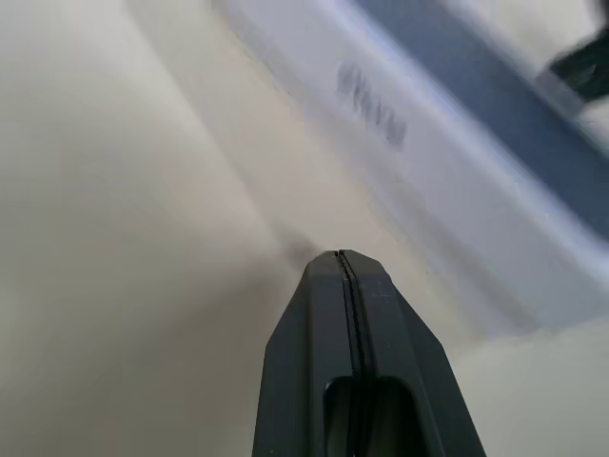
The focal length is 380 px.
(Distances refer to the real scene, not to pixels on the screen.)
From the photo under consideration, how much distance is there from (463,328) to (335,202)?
5.6cm

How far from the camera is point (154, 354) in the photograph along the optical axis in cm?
8.2

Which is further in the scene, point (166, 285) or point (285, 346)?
point (166, 285)

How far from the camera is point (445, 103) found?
0.269 ft

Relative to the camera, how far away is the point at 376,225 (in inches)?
4.81

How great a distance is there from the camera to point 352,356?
62 millimetres

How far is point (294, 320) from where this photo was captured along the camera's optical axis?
69 millimetres

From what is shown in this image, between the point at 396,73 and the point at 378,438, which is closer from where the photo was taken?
the point at 378,438

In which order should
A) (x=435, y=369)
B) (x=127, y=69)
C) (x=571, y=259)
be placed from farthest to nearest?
(x=127, y=69), (x=571, y=259), (x=435, y=369)

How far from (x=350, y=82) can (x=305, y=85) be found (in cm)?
2.6

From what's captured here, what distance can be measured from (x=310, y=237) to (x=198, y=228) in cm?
3.3

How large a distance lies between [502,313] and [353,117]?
7.0cm

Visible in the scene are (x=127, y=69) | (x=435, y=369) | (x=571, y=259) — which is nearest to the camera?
(x=435, y=369)

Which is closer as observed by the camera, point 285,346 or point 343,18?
point 285,346

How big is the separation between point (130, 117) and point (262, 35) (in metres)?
0.055

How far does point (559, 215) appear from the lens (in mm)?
84

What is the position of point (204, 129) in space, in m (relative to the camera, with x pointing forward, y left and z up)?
(0.116, 0.031, 0.031)

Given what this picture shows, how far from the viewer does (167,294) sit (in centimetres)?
9.0

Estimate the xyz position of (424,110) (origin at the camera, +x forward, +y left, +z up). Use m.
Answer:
(0.089, -0.029, 0.029)

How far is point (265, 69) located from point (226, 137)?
0.115 ft

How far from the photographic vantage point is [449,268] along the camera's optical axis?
10.9 centimetres

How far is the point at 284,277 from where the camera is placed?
106mm

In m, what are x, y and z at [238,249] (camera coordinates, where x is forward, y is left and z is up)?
(0.104, 0.018, -0.005)
